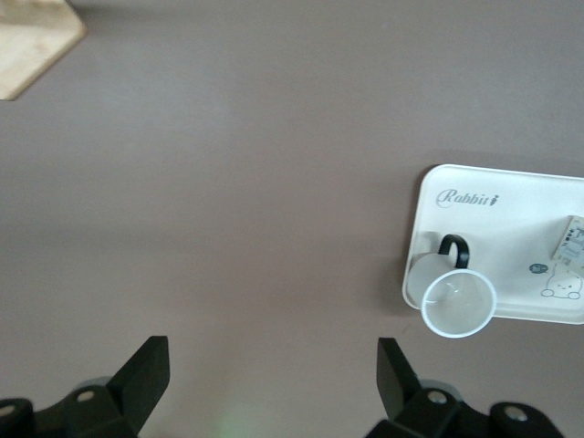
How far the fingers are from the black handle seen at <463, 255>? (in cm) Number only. 36.2
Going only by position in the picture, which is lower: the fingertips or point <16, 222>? the fingertips
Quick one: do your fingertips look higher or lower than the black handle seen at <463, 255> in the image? lower
